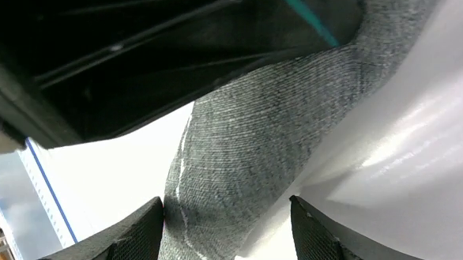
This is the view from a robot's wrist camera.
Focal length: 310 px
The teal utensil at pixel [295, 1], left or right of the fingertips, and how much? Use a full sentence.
The horizontal offset in the image from the tool tip to the teal utensil at pixel [295, 1] is 1.7 centimetres right.
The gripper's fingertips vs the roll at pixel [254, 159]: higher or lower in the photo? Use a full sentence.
The gripper's fingertips are lower in the photo.
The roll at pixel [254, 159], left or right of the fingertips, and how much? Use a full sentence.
The horizontal offset in the image from the tool tip to the roll at pixel [254, 159] is 1.0 centimetres right.
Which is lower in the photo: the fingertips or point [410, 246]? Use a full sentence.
In the photo, point [410, 246] appears lower than the fingertips.
